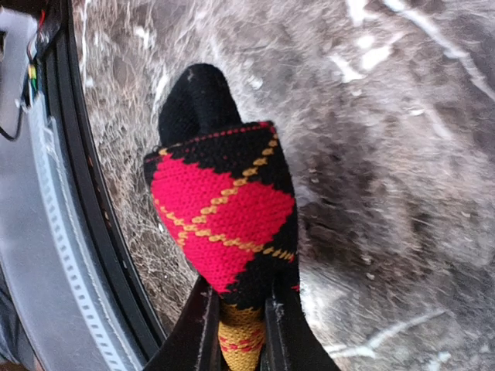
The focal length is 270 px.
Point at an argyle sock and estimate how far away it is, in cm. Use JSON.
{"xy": [224, 205], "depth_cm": 5.8}
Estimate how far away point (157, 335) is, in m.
0.180
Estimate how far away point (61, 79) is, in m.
0.220
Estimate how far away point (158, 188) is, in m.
0.061
